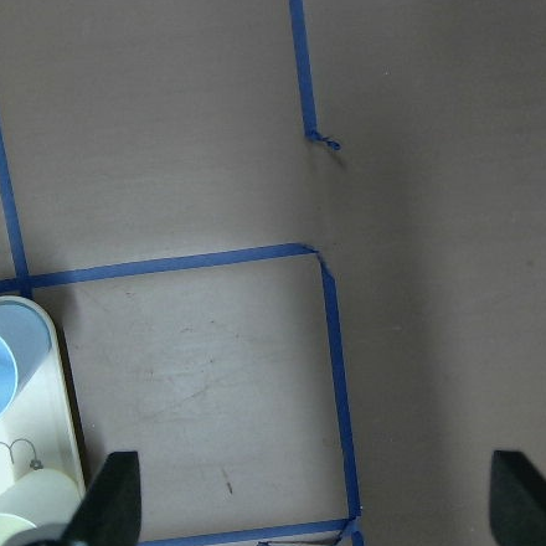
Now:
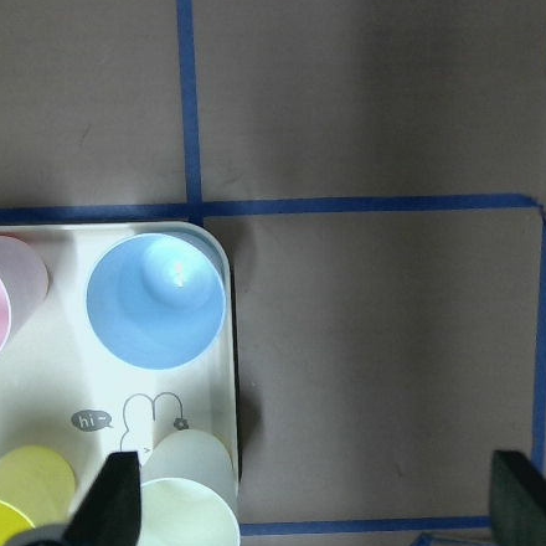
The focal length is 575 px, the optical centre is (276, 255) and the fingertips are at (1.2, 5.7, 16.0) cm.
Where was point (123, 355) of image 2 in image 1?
out of view
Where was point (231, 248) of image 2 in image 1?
[59, 313]
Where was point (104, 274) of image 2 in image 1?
out of view
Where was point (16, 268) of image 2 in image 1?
out of view
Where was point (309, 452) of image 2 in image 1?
[150, 479]
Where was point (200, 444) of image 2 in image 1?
[52, 481]
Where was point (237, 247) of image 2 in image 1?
[64, 311]
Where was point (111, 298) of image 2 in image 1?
out of view
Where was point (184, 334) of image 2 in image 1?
[8, 391]
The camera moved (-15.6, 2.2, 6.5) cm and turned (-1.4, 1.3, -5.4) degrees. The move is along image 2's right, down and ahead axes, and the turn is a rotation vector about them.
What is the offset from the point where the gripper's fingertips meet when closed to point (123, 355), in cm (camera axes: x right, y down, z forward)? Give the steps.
Match in image 1: out of view, so can't triangulate
Estimated depth ≈ 32.1 cm
Right of the camera = (x − centre x) × depth ÷ focal length = (123 − 276) × 32.1 ÷ 575 = -8.5 cm
Down from the camera = (y − centre y) × depth ÷ focal length = (355 − 255) × 32.1 ÷ 575 = 5.6 cm
From the fingertips = (right, down, depth) − fingertips = (-8.5, 5.6, 32.1) − (1.2, 5.7, 16.0) = (-9.7, -0.1, 16.1) cm
Between the fingers? no
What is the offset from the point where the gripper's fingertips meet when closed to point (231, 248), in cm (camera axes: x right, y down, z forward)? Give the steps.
Match in image 1: (59, 313)
Lens distortion: small
Without the rotation = (59, 313) rotated by (1.4, -1.3, 5.4) degrees = (40, 278)
Disparity in x = 40 − 231 = -191 px
Pixels from centre = 40 − 276 = -236 px
Depth = (focal length × move right − pixels from centre × move ahead) ÷ disparity = (575 × (-15.6) − (-236) × 6.5) ÷ (-191) = (-8970 − (-1534)) ÷ (-191) = -7436 ÷ (-191) = 38.9 cm
Right of the camera = (x − centre x) × depth ÷ focal length = (231 − 276) × 38.9 ÷ 575 = -3.0 cm
Down from the camera = (y − centre y) × depth ÷ focal length = (248 − 255) × 38.9 ÷ 575 = -0.5 cm
From the fingertips = (right, down, depth) − fingertips = (-3.0, -0.5, 38.9) − (1.2, 5.7, 16.0) = (-4.2, -6.2, 22.9) cm
Between the fingers? no
